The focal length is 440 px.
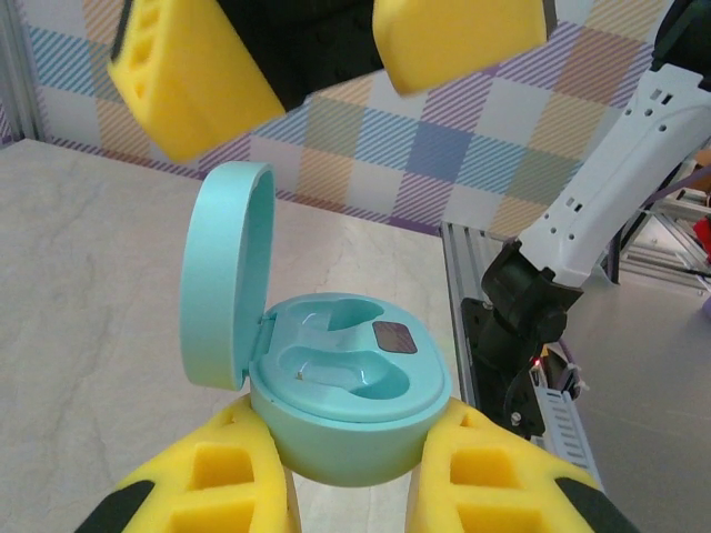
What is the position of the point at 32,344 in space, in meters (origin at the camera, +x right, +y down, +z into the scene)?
(-0.301, 0.073, 0.411)

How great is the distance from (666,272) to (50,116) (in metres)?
1.13

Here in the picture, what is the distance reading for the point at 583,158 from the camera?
0.69 metres

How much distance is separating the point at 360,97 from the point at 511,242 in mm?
359

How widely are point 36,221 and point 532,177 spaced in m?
0.73

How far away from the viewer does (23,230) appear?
0.53 meters

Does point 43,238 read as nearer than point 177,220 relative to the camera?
Yes

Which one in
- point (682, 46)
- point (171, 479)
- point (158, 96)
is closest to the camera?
point (171, 479)

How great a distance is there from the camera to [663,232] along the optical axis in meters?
0.94

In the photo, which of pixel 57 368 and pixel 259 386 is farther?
pixel 57 368

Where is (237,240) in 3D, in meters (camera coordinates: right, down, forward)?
(-0.018, -0.004, 0.069)

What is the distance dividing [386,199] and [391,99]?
0.557ft

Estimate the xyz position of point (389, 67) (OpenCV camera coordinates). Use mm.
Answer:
(7, -37, 81)

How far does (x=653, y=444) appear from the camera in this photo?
0.47 metres

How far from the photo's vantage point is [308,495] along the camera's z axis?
355mm

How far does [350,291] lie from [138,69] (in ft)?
1.53

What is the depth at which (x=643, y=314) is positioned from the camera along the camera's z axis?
2.195 ft

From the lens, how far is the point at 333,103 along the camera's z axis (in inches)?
26.84

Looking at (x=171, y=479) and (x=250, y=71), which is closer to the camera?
(x=171, y=479)

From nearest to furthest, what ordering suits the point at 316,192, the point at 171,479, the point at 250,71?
the point at 171,479 < the point at 250,71 < the point at 316,192

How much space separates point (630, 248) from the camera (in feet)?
2.77

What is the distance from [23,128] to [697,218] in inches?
54.55

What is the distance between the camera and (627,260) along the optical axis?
80.0 cm
